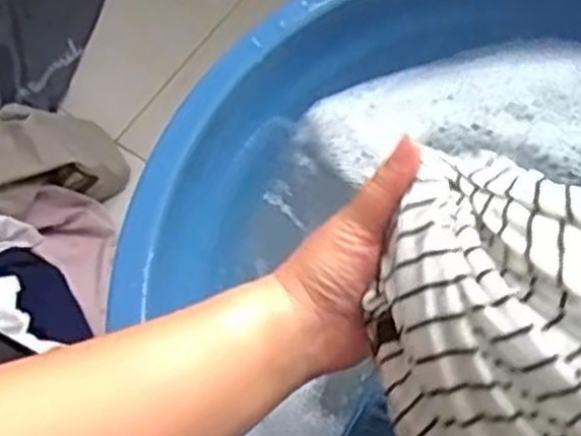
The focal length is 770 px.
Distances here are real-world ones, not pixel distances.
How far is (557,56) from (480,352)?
0.32 metres

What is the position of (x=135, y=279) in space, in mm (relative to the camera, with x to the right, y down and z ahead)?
(-86, 35, 451)

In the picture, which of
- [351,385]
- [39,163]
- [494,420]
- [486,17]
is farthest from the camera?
[39,163]

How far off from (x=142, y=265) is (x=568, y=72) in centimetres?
32.3

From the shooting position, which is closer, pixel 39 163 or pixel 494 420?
pixel 494 420

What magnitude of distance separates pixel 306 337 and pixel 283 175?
0.624 ft

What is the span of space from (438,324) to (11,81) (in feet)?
2.70

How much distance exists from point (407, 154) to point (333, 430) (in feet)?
0.66

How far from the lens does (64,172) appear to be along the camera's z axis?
89.9 centimetres

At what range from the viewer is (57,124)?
941 millimetres

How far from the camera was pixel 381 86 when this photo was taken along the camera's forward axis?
55.3 cm

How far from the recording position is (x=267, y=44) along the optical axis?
0.51m

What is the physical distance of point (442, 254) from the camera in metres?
0.31

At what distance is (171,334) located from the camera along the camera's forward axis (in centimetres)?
35.5

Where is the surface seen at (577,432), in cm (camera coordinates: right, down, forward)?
(11.0, 8.3, 28.2)

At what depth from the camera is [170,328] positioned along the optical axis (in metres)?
0.36

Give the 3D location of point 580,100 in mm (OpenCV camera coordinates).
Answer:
(208, -85, 529)

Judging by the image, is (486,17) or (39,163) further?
(39,163)

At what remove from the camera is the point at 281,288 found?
1.239 feet

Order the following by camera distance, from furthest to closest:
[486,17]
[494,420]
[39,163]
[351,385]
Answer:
[39,163] > [486,17] > [351,385] > [494,420]

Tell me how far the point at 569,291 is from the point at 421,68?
1.024 feet

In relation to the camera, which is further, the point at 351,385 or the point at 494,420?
the point at 351,385

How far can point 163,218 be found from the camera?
1.549 feet
